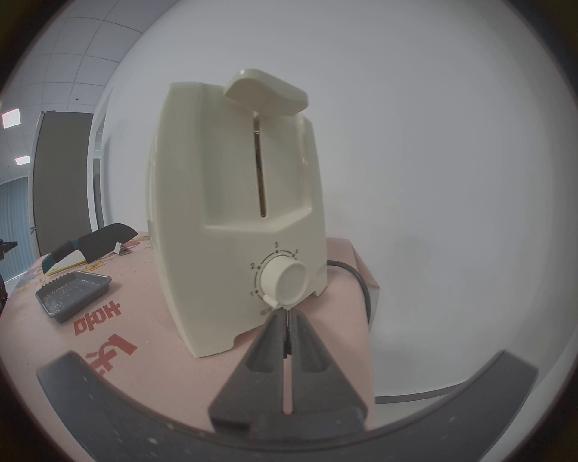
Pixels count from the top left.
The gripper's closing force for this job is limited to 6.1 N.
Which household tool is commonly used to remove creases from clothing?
A clothes iron
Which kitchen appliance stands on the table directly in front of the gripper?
A cream-coloured toaster
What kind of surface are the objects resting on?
They are resting on a table with a pink covering that bears red printed characters.
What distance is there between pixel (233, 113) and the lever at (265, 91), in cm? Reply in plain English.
Around 2.4 cm.
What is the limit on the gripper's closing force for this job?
6.1 N
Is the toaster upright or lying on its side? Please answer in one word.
Upright
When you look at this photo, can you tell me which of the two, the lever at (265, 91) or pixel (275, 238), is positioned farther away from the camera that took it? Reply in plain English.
Pixel (275, 238) sits farther back.
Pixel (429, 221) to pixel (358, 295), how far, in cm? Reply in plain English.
26.3 cm or so.
